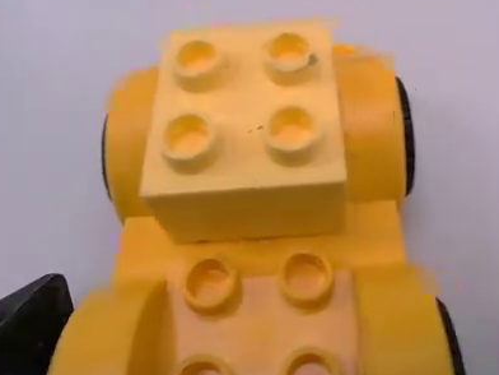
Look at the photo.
**Relative to my fingertips, how far to the side is the rounded wheel arch at [102, 353], in centimeters? A rough figure will do.**
3 centimeters to the left

**How should the TCP move, along its own three axes, to reach the paler yellow block at [242, 125], in centimeters? A rough figure will do.**
1 centimeter to the left, 4 centimeters up, 0 centimeters forward

